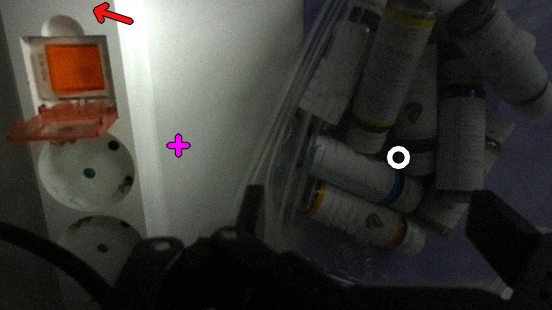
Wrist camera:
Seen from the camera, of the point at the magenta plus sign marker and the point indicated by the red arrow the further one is the point at the magenta plus sign marker.
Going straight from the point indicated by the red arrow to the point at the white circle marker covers 0.168 m.
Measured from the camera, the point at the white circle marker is 0.219 m away.
